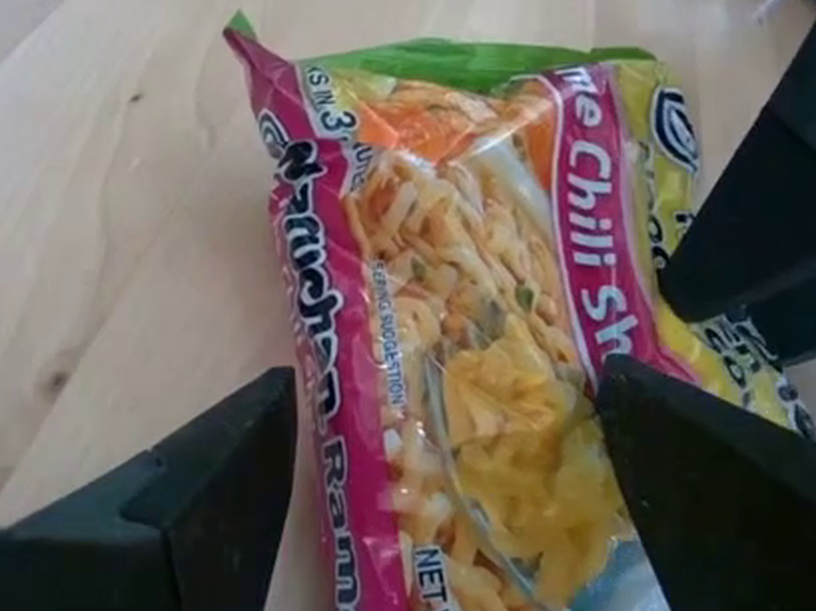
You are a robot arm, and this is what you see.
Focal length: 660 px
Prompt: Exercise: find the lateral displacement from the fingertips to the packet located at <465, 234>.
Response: Should be 0.4 centimetres right.

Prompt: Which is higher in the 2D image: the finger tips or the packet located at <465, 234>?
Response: The packet located at <465, 234> is higher in the 2D image.

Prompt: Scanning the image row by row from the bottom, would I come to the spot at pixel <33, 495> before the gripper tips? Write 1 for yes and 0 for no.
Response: 1.

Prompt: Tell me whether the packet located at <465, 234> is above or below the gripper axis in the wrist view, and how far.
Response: Moving 2.6 centimetres up aligns it.

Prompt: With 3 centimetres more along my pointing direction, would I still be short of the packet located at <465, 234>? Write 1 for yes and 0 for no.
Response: 0

